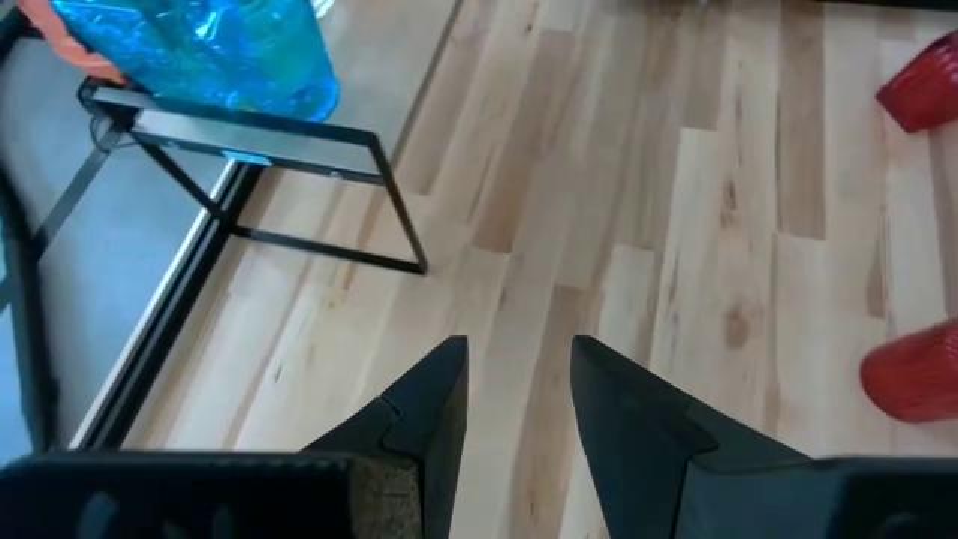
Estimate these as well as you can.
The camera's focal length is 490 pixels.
1. For the gripper to line up with the red vase located at [909, 367], what vertical move in the gripper frame is needed (mm)?
116mm down in the wrist view.
2. How far to the side of the end effector does the red vase located at [909, 367] lie (mm)?
About 279mm right.
3. How far forward, along the gripper's axis, is the red vase located at [909, 367] from the tips of the jaws (mm)?
The red vase located at [909, 367] is 189mm ahead.
